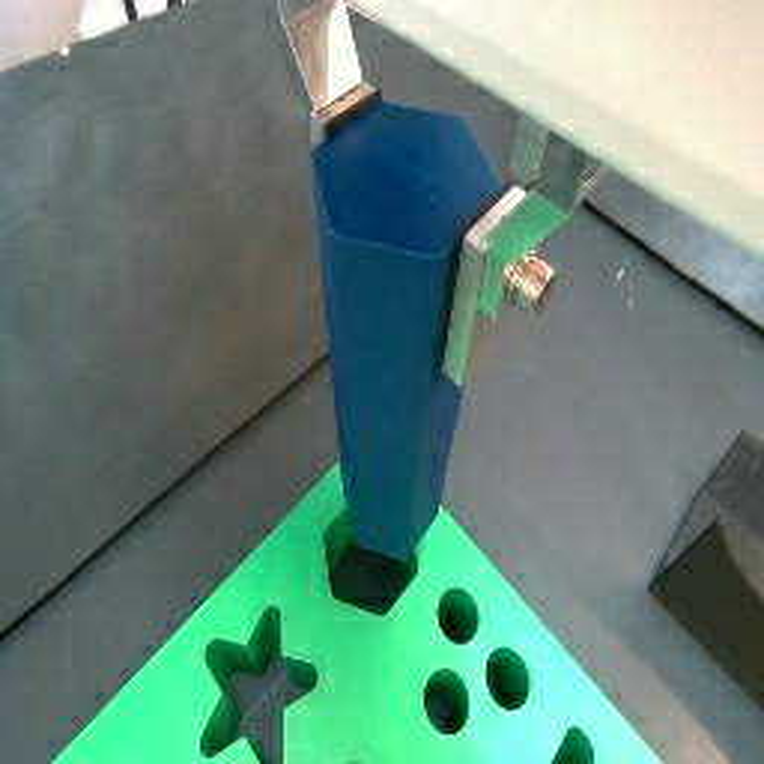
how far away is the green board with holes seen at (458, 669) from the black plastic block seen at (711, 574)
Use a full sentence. A straight line from the black plastic block seen at (711, 574) to the green board with holes seen at (458, 669) would be 5.8in long.
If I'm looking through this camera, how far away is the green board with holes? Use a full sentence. From the viewpoint of this photo, the green board with holes is 8.9in away.
